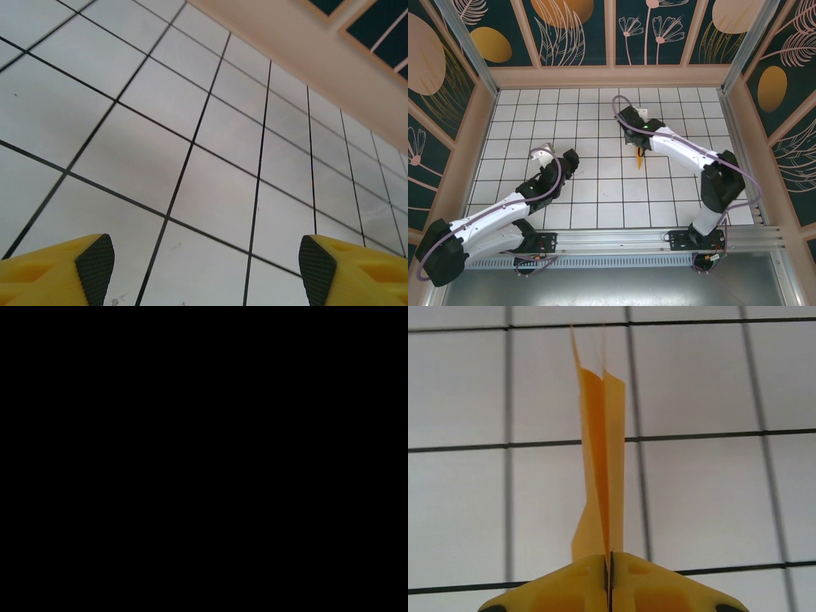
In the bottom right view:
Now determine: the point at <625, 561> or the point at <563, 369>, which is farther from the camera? the point at <563, 369>
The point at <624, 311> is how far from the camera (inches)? ~10.6 in
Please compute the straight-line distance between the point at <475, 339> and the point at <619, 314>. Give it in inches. ~4.8 in
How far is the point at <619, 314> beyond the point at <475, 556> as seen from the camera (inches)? ~1.8 in
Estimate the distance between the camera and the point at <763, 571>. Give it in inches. ~9.4 in
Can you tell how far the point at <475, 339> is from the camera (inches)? ~10.1 in
